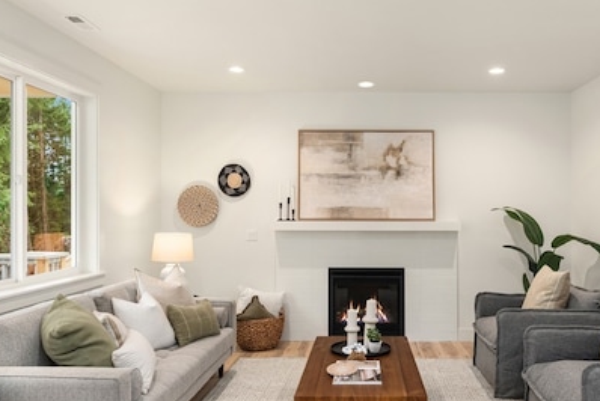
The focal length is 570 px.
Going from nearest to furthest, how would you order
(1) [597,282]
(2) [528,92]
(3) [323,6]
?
(3) [323,6], (1) [597,282], (2) [528,92]

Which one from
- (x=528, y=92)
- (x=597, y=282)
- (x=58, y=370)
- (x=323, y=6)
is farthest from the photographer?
(x=528, y=92)

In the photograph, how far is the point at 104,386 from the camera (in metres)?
2.61

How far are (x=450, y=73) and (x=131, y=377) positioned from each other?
3601 mm

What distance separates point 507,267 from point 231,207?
2.91 m

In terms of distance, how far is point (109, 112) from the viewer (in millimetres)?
4969

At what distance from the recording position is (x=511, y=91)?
5642mm

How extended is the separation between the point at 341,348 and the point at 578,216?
305cm

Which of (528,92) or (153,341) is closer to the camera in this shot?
(153,341)

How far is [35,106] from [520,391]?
12.8ft

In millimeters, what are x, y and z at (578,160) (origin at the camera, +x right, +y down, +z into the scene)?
(2772, -404, 5452)

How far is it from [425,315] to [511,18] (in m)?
3.16

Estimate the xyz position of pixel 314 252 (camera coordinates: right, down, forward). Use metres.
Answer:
(0.15, 0.54, 5.85)

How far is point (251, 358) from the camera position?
5.24 m

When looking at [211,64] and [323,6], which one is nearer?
[323,6]

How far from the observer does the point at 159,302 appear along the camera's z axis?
4230mm

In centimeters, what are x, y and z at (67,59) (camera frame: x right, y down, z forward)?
(-162, -98, 430)

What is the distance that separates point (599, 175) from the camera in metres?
4.93

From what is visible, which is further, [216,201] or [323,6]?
[216,201]

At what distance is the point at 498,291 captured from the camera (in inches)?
222

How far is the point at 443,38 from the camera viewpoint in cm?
397

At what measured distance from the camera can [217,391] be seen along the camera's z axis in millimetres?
4246

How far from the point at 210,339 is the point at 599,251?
10.7 feet
